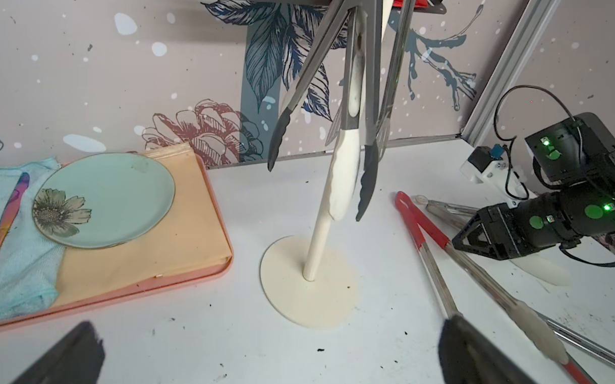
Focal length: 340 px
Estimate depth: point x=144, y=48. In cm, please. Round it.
49 centimetres
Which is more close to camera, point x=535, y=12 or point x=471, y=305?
point x=471, y=305
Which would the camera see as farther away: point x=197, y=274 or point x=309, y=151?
point x=309, y=151
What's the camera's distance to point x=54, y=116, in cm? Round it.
48 centimetres
